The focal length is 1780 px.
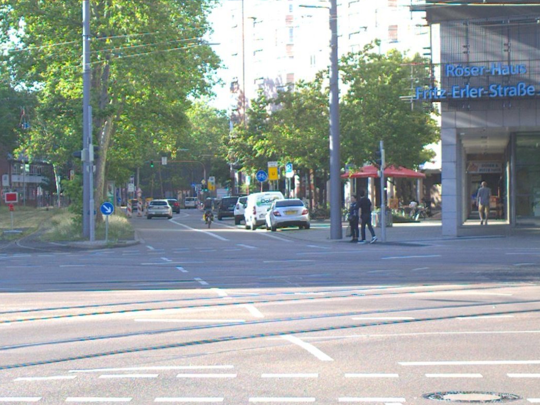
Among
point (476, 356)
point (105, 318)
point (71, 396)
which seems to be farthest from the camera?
point (105, 318)

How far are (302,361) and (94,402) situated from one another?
144 inches

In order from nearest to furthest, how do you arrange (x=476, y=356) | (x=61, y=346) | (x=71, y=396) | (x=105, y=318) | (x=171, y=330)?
(x=71, y=396) < (x=476, y=356) < (x=61, y=346) < (x=171, y=330) < (x=105, y=318)

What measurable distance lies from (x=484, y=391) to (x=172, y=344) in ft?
18.0

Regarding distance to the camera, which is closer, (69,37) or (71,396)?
(71,396)

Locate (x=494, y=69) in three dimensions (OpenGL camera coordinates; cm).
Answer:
(782, 462, -6223)

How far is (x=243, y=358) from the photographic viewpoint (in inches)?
678

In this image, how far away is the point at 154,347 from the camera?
19.1 m

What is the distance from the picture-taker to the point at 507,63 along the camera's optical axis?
61.9 m

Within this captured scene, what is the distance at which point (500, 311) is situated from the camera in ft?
77.8

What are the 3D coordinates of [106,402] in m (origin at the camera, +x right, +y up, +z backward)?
(-1.25, -1.51, -13.55)

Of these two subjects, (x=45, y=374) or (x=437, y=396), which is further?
(x=45, y=374)

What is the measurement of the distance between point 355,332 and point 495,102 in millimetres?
43960

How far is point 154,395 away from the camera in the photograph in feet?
45.9

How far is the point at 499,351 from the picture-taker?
1772 cm

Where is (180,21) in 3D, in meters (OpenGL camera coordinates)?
(-3.86, 7.73, -76.70)

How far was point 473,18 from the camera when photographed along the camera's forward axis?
6272 cm

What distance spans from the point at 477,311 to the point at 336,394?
9771mm

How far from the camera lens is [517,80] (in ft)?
208

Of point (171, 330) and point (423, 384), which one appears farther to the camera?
point (171, 330)

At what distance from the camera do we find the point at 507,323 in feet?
70.6

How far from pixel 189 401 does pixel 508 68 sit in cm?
4950

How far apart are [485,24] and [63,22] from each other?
58.3 ft
